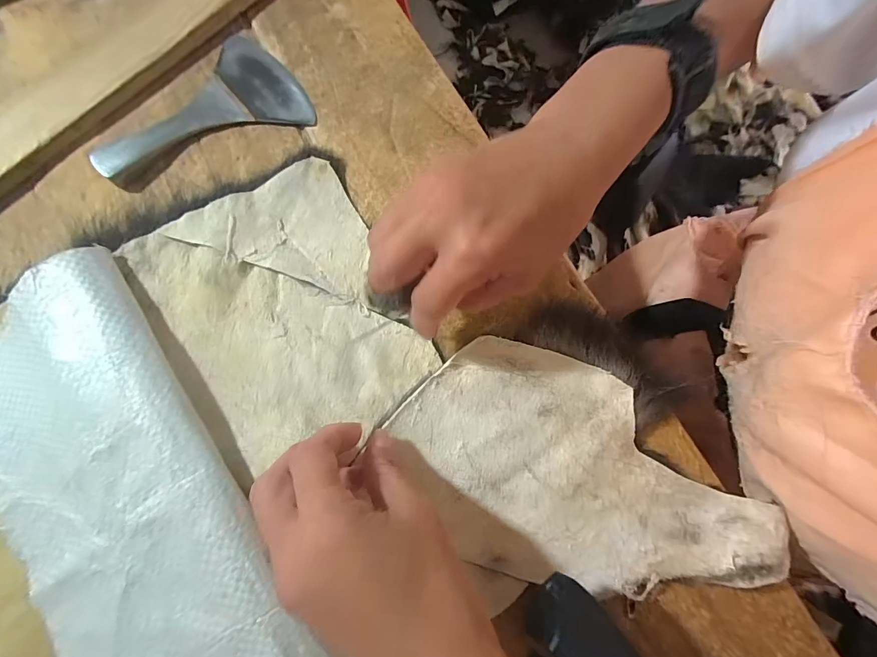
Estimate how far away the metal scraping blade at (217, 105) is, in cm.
27.2
